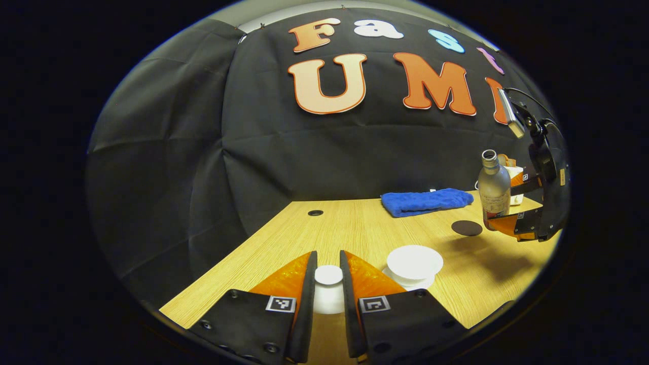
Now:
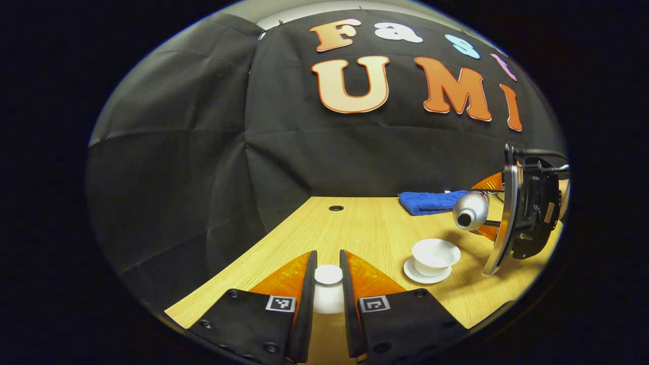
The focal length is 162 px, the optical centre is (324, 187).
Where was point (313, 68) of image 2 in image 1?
[289, 69]
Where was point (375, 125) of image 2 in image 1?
[354, 125]
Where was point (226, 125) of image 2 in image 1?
[203, 132]
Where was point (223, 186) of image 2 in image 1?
[202, 194]
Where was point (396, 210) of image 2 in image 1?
[378, 212]
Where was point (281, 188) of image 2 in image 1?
[260, 194]
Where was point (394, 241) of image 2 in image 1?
[373, 247]
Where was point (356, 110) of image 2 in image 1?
[332, 110]
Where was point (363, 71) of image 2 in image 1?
[339, 70]
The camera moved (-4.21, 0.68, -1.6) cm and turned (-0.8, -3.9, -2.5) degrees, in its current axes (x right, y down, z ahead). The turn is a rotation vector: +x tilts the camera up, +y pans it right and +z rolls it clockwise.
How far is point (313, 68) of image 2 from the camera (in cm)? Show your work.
In image 1: (289, 69)
Lens distortion: too large to triangulate
Estimated depth ≈ 53.4 cm
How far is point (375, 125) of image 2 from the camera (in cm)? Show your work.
In image 1: (354, 125)
Lens distortion: too large to triangulate
Estimated depth ≈ 57.4 cm
